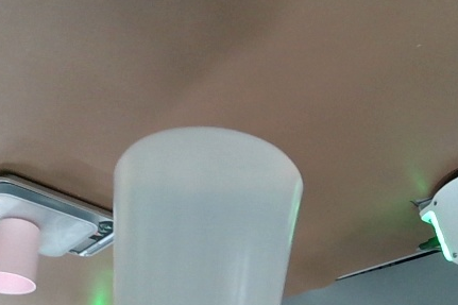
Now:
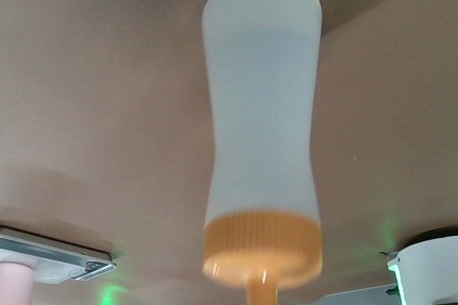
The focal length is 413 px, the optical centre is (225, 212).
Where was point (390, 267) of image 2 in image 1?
[424, 216]
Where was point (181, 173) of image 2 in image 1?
[229, 73]
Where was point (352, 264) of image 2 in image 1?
[379, 222]
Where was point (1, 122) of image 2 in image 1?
out of view
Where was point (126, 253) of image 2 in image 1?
hidden
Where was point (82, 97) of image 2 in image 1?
out of view
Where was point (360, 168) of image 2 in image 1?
[420, 61]
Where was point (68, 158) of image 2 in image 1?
[109, 50]
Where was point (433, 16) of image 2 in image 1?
out of view
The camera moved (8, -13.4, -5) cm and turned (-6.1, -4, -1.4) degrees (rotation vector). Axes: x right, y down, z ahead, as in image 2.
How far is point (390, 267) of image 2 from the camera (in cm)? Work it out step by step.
Same point in image 1: (424, 216)
Lens distortion: small
Corrected for the turn = (424, 216) rotated by (6.1, 4, 1.4) degrees = (462, 177)
Parallax in y = 177 - 267 = -90 px
Pixels from centre = 177 - 212 = -35 px
Depth = (focal length · move down - pixels from centre · move ahead) / parallax = (413 · (-13.4) - (-35) · (-5)) / (-90) = (-5534.2 - 175) / (-90) = -5709.2 / (-90) = 63.4 cm
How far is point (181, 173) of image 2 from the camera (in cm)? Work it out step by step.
Same point in image 1: (229, 73)
Lens distortion: small
Corrected for the turn = (229, 73) rotated by (6.1, 4, 1.4) degrees = (263, 22)
Parallax in y = 22 - 173 = -151 px
Pixels from centre = 22 - 212 = -190 px
Depth = (focal length · move down - pixels from centre · move ahead) / parallax = (413 · (-13.4) - (-190) · (-5)) / (-151) = (-5534.2 - 950) / (-151) = -6484.2 / (-151) = 42.9 cm
